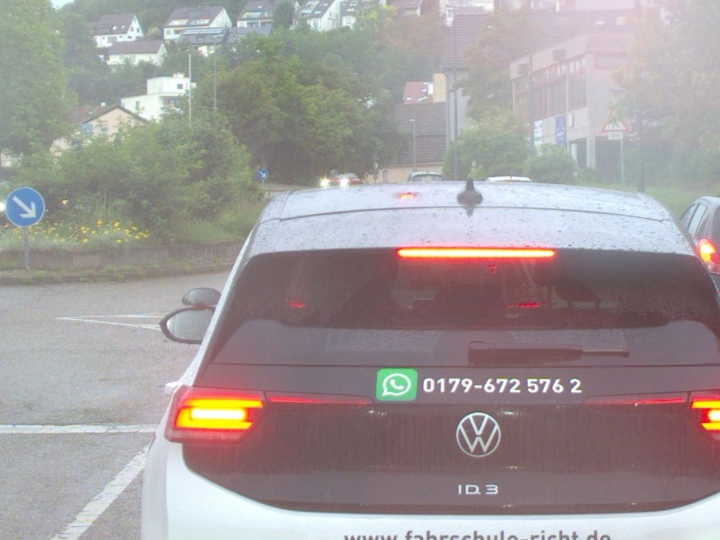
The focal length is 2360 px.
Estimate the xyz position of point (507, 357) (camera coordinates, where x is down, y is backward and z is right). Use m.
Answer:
(0.21, -5.78, 0.36)

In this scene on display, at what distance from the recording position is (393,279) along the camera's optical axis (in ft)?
19.3

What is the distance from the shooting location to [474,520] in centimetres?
576

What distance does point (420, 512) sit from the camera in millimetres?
5763

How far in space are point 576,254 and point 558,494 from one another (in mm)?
586

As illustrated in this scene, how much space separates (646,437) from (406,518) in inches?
24.4

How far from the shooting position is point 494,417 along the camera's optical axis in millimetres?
5786

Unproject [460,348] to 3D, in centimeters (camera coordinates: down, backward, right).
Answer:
(19, -581, 25)

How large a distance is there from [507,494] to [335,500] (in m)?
0.42

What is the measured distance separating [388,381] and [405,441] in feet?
0.52

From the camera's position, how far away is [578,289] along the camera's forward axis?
19.1 ft

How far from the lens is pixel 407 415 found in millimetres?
5787

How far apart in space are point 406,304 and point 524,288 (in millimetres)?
292

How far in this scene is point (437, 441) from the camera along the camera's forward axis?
5.73m

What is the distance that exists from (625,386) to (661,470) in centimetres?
22

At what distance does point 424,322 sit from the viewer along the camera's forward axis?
230 inches

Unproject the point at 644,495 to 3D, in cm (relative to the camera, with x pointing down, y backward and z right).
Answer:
(55, -579, 70)

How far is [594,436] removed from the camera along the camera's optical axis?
5.77 metres
